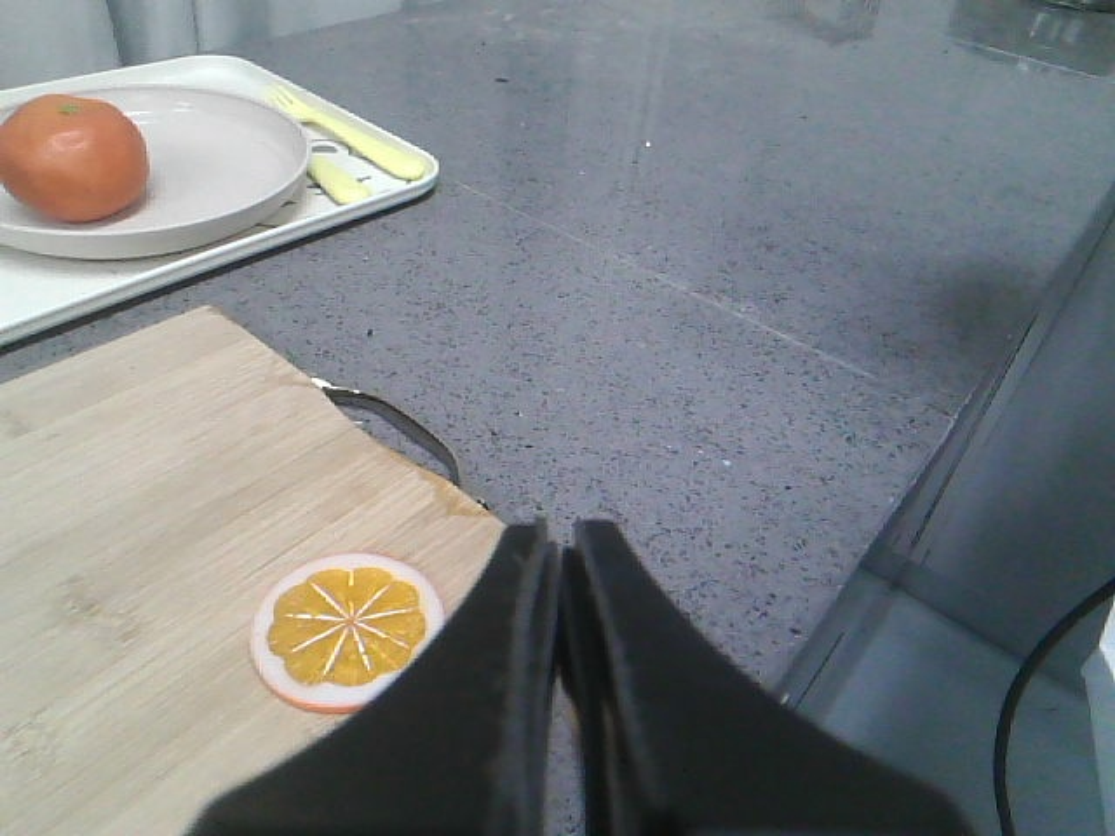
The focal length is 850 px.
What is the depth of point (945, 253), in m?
0.550
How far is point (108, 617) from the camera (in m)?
0.271
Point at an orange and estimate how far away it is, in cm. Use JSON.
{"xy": [345, 619], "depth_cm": 27.3}
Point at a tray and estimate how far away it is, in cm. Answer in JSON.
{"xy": [47, 291], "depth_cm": 41.9}
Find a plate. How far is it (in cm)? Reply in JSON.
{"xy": [230, 157], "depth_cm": 55.5}
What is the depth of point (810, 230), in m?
0.557
